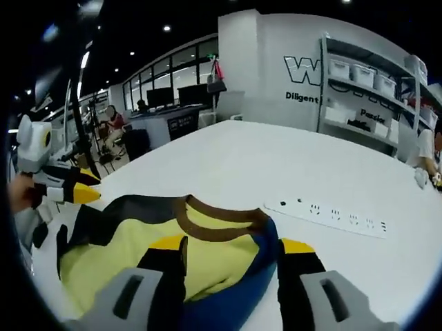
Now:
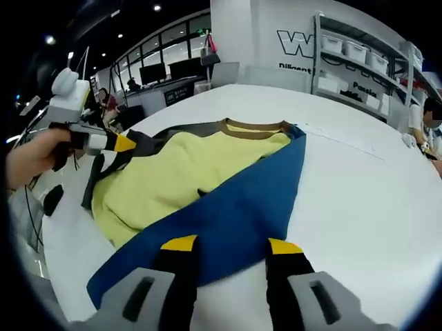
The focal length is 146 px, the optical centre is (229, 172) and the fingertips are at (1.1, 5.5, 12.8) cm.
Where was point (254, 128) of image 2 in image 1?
[219, 214]
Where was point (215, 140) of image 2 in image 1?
[164, 235]
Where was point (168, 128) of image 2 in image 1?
[126, 197]
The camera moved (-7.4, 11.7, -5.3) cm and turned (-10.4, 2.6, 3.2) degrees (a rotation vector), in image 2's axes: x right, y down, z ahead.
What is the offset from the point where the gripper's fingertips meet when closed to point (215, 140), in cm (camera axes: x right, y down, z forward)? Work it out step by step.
Same point in image 1: (164, 235)
Lens distortion: too large to triangulate
Estimated depth ≈ 25.0 cm
Right of the camera ≈ -2.5 cm
Down from the camera ≈ -5.6 cm
Offset = (right, down, depth) − fingertips = (-2.5, -5.6, 25.0) − (1.1, 5.5, 12.8) = (-3.6, -11.1, 12.2) cm
If I closed now, would that point be between the fingertips? no
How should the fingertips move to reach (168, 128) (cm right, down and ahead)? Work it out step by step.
Same point in image 1: (126, 197)
Lens distortion: too large to triangulate
Estimated depth ≈ 28.0 cm
Right of the camera ≈ -12.8 cm
Down from the camera ≈ -9.3 cm
Offset = (right, down, depth) − fingertips = (-12.8, -9.3, 28.0) − (1.1, 5.5, 12.8) = (-13.9, -14.8, 15.2) cm
If I closed now, would that point be between the fingertips? no
